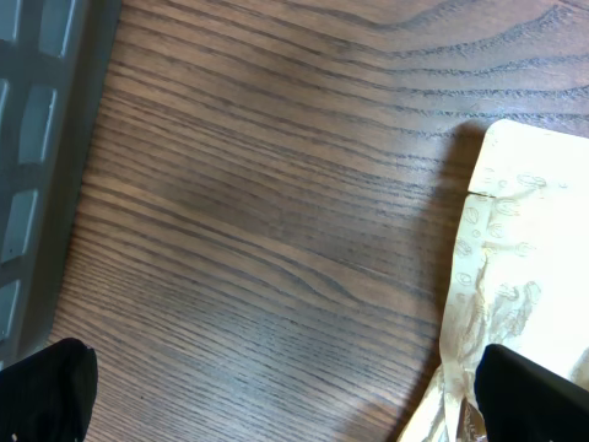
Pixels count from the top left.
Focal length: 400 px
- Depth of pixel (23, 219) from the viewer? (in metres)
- 0.137 metres.
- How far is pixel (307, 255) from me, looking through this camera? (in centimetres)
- 17.8 centimetres.
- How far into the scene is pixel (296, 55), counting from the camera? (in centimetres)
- 16.5 centimetres.
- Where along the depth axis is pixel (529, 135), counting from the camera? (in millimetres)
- 135 millimetres.
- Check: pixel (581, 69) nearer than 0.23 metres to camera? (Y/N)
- Y.
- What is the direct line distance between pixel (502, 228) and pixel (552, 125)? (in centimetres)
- 5.6 centimetres.
